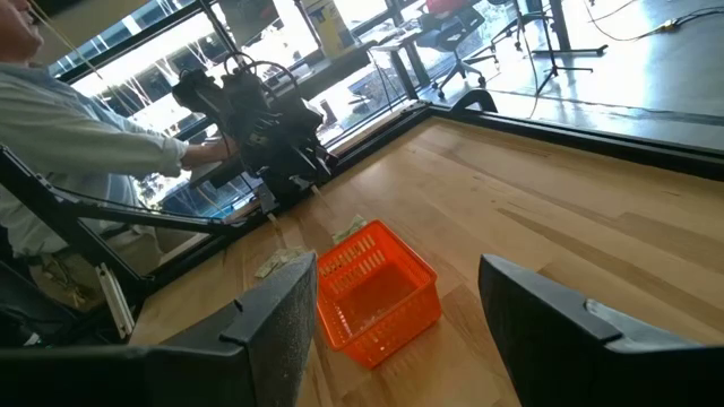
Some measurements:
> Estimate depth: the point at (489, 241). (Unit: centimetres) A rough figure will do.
42 centimetres from the camera.
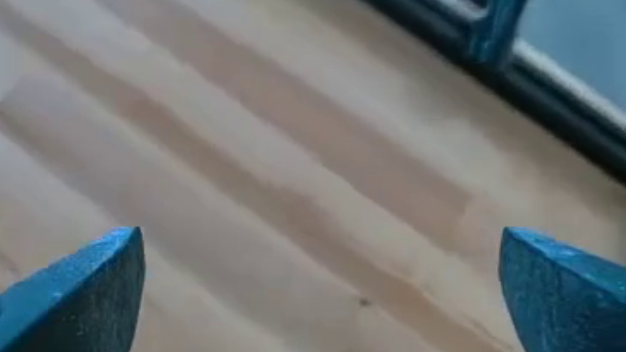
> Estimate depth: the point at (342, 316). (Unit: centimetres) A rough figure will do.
28 centimetres from the camera.
